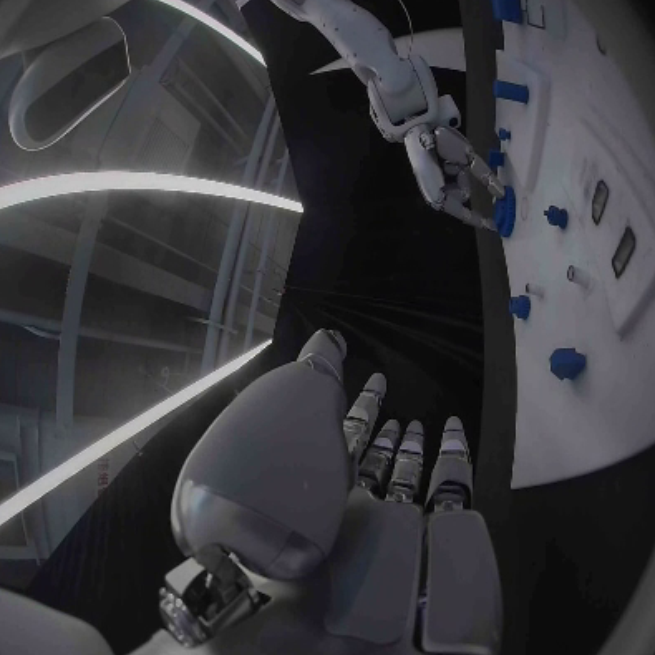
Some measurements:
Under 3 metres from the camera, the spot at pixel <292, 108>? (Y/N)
Y
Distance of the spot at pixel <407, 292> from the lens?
I'd estimate 1.1 metres.
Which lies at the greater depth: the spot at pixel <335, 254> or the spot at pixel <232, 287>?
It's the spot at pixel <232, 287>.
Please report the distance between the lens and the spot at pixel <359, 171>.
The depth is 1.4 metres.
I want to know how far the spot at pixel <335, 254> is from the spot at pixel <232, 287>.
~1.2 metres
